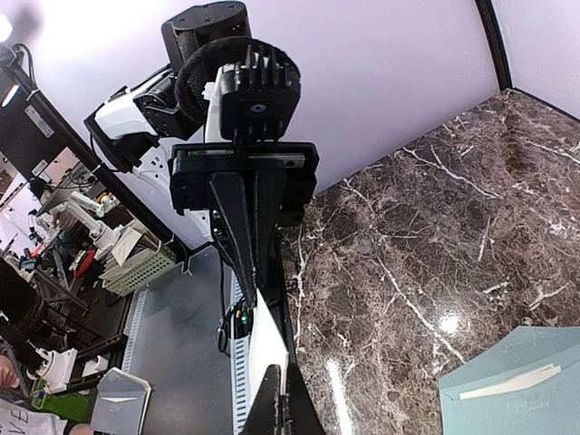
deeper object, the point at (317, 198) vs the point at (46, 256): point at (46, 256)
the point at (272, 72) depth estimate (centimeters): 12.2
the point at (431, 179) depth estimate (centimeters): 56.1
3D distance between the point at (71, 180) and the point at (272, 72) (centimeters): 96.2
